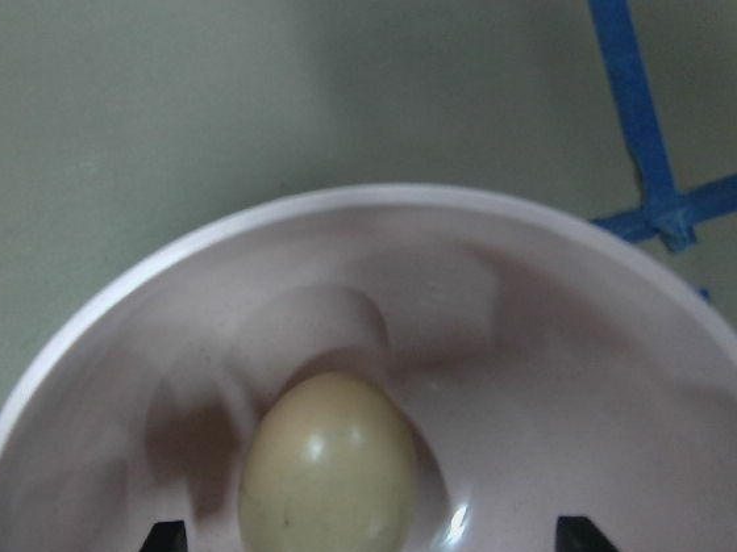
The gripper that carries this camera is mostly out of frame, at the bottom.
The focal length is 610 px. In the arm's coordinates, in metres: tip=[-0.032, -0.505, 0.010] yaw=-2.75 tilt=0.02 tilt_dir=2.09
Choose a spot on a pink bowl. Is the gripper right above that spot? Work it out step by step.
Pink bowl: pixel (527, 329)
Spot straight below the gripper: (366, 535)
Error right in the image: about 0.043 m
Error up in the image: about 0.052 m
Image right, in the arm's axes = (cos(yaw), sin(yaw)) = (cos(-2.75), sin(-2.75)) = (-0.924, -0.382)
Image up, in the arm's axes = (-sin(yaw), cos(yaw)) = (0.382, -0.924)
Move = error right * image right + error up * image up = 0.043 * (-0.924, -0.382) + 0.052 * (0.382, -0.924) = (-0.020, -0.064) m
Goal = tip + move = (-0.032, -0.505) + (-0.020, -0.064) = (-0.052, -0.569) m
Distance to move = sqrt((-0.020)^2 + (-0.064)^2) = 0.067 m
Lined up (within 0.02 m)? 0.067 >= 0.02, so no
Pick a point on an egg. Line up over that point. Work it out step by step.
Egg: pixel (327, 489)
Spot straight below the gripper: (366, 535)
Error right in the image: about -0.010 m
Error up in the image: about 0.020 m
Image right, in the arm's axes = (cos(yaw), sin(yaw)) = (cos(-2.75), sin(-2.75)) = (-0.924, -0.382)
Image up, in the arm's axes = (-sin(yaw), cos(yaw)) = (0.382, -0.924)
Move = error right * image right + error up * image up = -0.010 * (-0.924, -0.382) + 0.020 * (0.382, -0.924) = (0.017, -0.015) m
Goal = tip + move = (-0.032, -0.505) + (0.017, -0.015) = (-0.015, -0.520) m
Distance to move = sqrt(0.017^2 + (-0.015)^2) = 0.023 m
Lined up before moving (within 0.02 m)? 0.023 >= 0.02, so no
